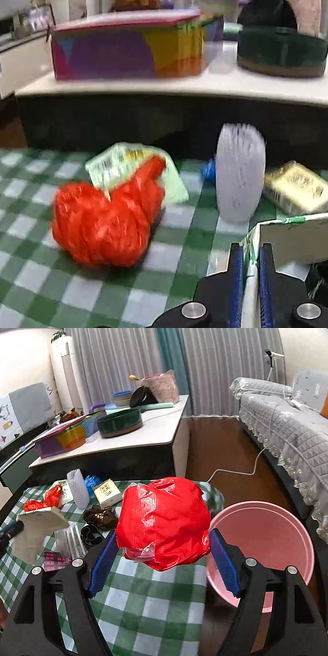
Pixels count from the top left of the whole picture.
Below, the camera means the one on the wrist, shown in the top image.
The upright white foam sleeve at pixel [239, 171] appears at a camera distance of 27.6 centimetres.
The crumpled red bag at pixel [101, 225] appears at a camera distance of 23.8 centimetres.
The camera sees the gold box at pixel [300, 187] at a depth of 29.3 centimetres.
Measured in 3D, the distance from the gold box at pixel [300, 187] to the point at [185, 196] is 12.9 centimetres.
The flattened white carton at pixel [314, 237] and the upright white foam sleeve at pixel [239, 171] sit about 15.1 centimetres from each other.
